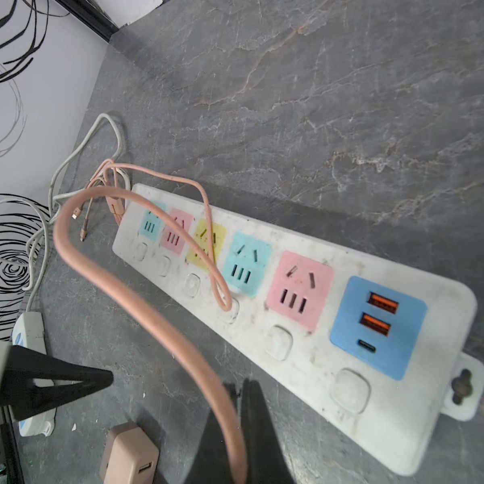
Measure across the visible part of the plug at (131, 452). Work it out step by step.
Real size ≈ 5.1 cm
Edges: (103, 452), (159, 452)
Apparent size = 159 − 103 = 56 px
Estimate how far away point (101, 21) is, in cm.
59.8
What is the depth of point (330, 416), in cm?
12.9
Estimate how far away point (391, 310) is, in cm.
12.4
